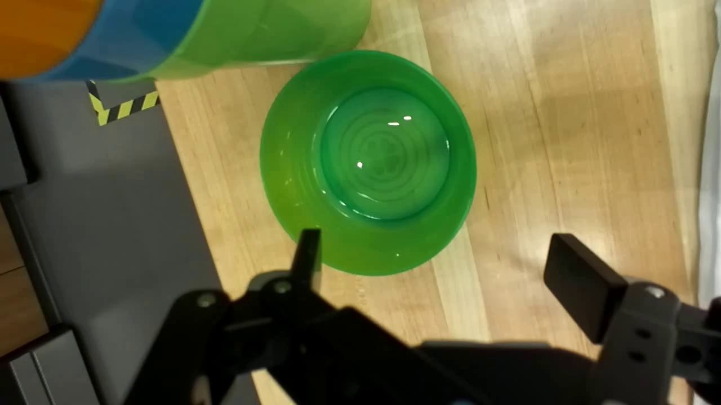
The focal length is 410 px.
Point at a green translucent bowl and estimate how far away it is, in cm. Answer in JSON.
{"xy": [369, 151], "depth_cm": 26.5}
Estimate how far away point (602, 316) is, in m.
0.126
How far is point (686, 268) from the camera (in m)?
0.221
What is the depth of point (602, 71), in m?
0.213
